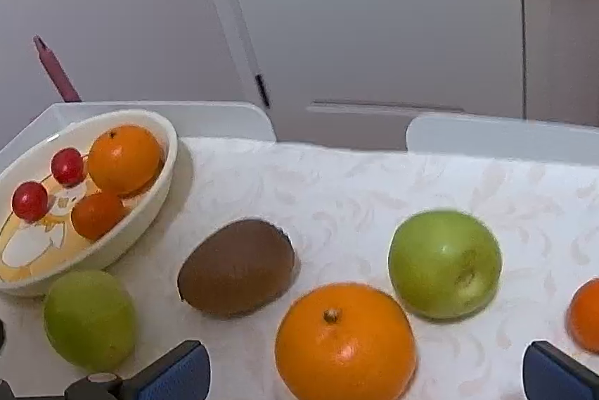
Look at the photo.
To spot the green fruit @ (88, 306) near the end of an edge-to-edge sweep of the photo, should the sweep begin at the right or left edge?
(a) right
(b) left
=> (a) right
From the camera's angle, does the green apple @ (443, 262) head right if it's pushed at the green fruit @ (88, 306)?
(a) no
(b) yes
=> (a) no
